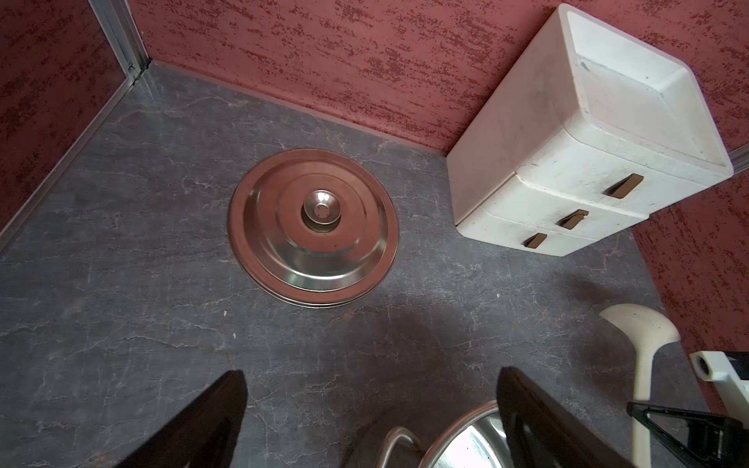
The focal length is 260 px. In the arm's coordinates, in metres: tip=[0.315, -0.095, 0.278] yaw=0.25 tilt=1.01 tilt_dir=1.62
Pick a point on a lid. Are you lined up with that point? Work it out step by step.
Lid: pixel (313, 221)
Going straight down, the gripper lands at: (303, 387)
Gap right in the picture ≈ -0.013 m, ignoring height (the point only appears right of the landing spot because of the viewpoint)
Gap up in the picture ≈ 0.201 m
Picture right, in the arm's axes = (cos(yaw), sin(yaw)) = (cos(0.25), sin(0.25)) = (0.969, 0.247)
Picture up, in the arm's axes = (-sin(yaw), cos(yaw)) = (-0.247, 0.969)
Move = gap right × picture right + gap up × picture up = -0.013 × (0.969, 0.247) + 0.201 × (-0.247, 0.969) = (-0.062, 0.192) m
New position = tip + move = (0.315, -0.095) + (-0.062, 0.192) = (0.253, 0.097) m
Length of the move = √((-0.062)² + 0.192²) = 0.202 m
Lined up (within 0.02 m)? 0.202 ≥ 0.02, so no
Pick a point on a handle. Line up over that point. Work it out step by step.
Handle: pixel (625, 186)
Going straight down, the gripper lands at: (303, 387)
Gap right in the picture ≈ 0.376 m
Gap up in the picture ≈ 0.220 m
Picture right, in the arm's axes = (cos(yaw), sin(yaw)) = (cos(0.25), sin(0.25)) = (0.969, 0.247)
Picture up, in the arm's axes = (-sin(yaw), cos(yaw)) = (-0.247, 0.969)
Move = gap right × picture right + gap up × picture up = 0.376 × (0.969, 0.247) + 0.220 × (-0.247, 0.969) = (0.310, 0.306) m
New position = tip + move = (0.315, -0.095) + (0.310, 0.306) = (0.625, 0.211) m
Length of the move = √(0.310² + 0.306²) = 0.436 m
Already lined up (within 0.02 m)? 0.436 ≥ 0.02, so no
